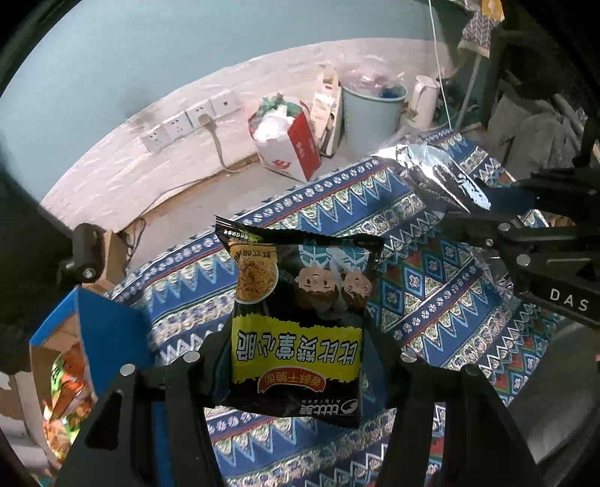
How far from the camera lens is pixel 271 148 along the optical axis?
2.011ft

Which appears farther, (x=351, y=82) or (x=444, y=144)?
(x=351, y=82)

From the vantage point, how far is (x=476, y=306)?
0.730ft

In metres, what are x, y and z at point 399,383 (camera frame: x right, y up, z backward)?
(0.035, -0.046, -0.065)

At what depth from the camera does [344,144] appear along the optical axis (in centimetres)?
84.5

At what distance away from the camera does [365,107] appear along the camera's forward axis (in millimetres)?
614

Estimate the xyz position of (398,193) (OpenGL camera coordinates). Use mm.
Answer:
(139, 82, -291)

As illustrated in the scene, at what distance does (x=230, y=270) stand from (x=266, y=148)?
0.47 metres

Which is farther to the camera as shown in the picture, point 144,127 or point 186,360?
point 144,127

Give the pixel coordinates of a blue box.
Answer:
(101, 330)

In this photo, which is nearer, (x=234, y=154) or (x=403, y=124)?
(x=234, y=154)

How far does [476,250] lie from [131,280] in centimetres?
39.0

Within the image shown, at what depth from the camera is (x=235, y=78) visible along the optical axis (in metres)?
0.55

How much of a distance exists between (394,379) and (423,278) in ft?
0.73

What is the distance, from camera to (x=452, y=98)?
82.6 cm

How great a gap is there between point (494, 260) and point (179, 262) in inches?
12.49

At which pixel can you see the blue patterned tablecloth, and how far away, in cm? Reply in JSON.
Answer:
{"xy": [431, 300], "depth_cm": 24.0}

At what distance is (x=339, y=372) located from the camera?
9.2 centimetres

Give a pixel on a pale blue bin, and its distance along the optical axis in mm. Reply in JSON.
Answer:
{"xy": [371, 112], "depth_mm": 628}

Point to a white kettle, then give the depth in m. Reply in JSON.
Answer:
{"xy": [424, 101], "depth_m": 0.731}

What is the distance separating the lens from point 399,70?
1.687 feet
